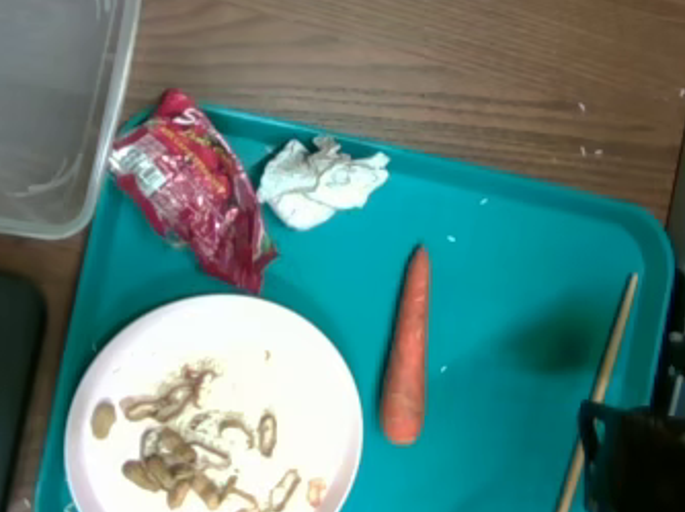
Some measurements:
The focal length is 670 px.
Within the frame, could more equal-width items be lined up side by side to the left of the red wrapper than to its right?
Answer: no
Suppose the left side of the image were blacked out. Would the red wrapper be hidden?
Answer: yes
